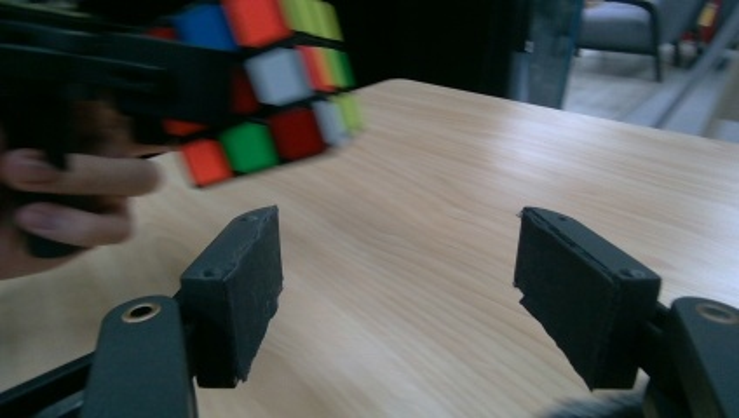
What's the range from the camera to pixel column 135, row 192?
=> 7.2 inches
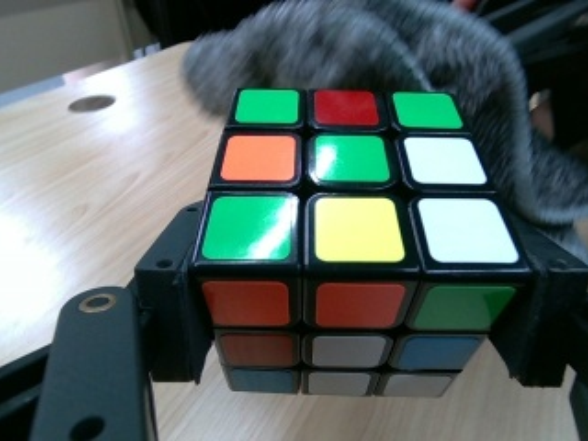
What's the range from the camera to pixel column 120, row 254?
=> 9.6 inches
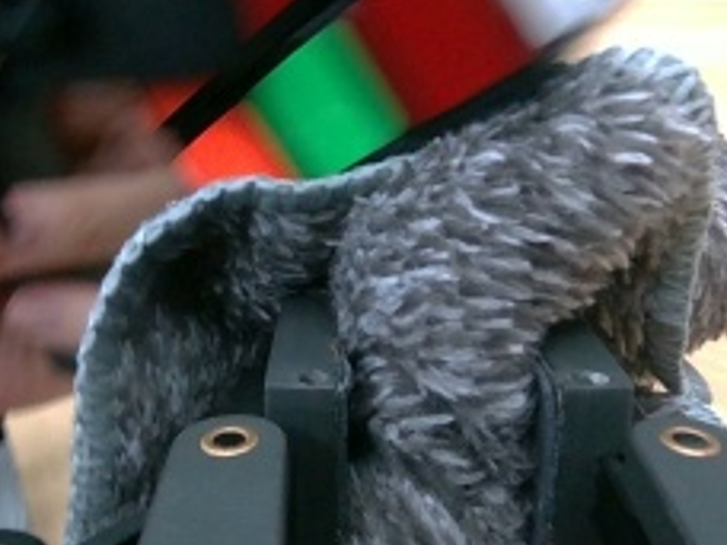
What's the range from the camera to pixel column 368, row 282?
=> 3.2 inches
